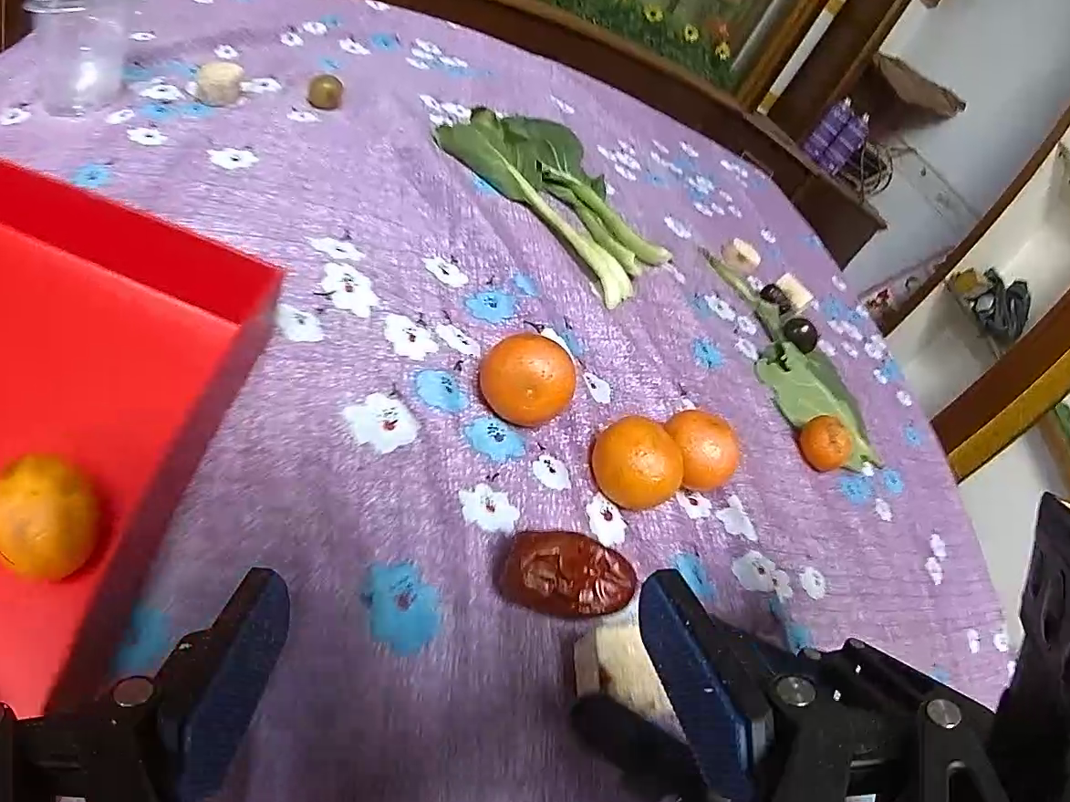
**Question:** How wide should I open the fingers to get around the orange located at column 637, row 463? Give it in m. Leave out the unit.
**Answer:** 0.033

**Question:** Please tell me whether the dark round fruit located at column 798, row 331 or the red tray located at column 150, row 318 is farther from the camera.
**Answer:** dark round fruit

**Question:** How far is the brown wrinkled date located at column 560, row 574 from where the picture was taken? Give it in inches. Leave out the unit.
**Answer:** 6.3

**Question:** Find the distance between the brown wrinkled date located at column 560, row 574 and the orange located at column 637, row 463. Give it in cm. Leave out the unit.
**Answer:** 5.7

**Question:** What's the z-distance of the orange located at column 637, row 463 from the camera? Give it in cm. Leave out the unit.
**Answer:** 19.5

